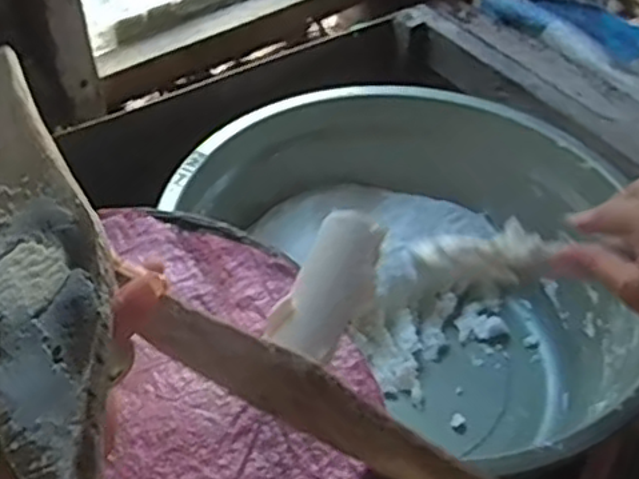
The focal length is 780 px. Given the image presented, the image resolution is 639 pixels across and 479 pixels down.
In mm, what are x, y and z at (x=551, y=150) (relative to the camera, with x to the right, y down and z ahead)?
(204, -79, 769)

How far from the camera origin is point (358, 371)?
0.55 m

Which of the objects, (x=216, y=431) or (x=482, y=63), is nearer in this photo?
(x=216, y=431)

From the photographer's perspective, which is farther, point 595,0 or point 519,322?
point 595,0

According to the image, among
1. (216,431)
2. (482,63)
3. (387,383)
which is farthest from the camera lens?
(482,63)

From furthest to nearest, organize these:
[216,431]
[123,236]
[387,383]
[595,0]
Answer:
[595,0] > [387,383] > [123,236] > [216,431]

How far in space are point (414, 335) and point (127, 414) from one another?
0.34 m

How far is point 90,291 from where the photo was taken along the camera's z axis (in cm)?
28.0

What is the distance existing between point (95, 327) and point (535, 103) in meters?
0.61

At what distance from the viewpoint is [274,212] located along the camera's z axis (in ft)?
2.74

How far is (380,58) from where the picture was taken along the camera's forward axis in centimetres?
91.4

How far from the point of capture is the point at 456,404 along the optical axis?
2.493 feet

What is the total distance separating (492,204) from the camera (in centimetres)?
83.5

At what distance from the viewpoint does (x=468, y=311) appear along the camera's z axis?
32.53 inches

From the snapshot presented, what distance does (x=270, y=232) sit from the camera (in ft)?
2.68

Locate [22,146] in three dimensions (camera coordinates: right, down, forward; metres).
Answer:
(-0.130, -0.042, 0.328)

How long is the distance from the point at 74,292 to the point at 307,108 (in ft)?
1.78

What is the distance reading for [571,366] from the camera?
0.78 metres

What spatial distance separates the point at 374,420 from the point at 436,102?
49.6cm

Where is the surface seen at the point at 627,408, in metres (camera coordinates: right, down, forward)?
(0.203, 0.116, 0.569)

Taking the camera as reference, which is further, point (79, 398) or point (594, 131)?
point (594, 131)

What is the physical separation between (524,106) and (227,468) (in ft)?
1.56

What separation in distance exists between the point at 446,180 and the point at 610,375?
10.02 inches
